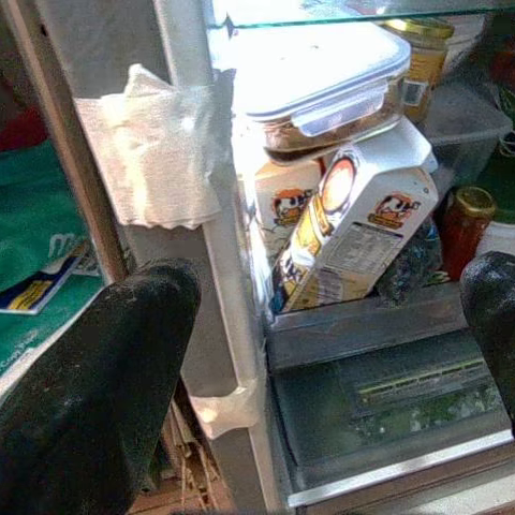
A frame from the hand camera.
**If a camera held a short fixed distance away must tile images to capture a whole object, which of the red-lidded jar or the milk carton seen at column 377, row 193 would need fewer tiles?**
the red-lidded jar

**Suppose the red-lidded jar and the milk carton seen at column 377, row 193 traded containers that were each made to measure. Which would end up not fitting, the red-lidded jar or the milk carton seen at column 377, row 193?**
the milk carton

